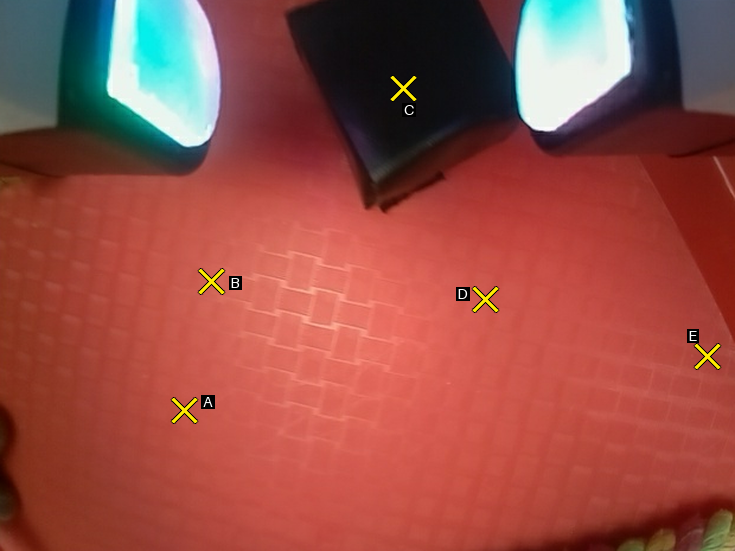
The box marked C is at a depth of 3.2 inches.
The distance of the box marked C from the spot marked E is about 4.2 inches.
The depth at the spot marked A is 4.6 inches.
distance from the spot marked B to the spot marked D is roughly 3.1 inches
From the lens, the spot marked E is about 3.8 inches away.
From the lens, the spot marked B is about 4.6 inches away.
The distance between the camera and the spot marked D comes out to 4.1 inches.
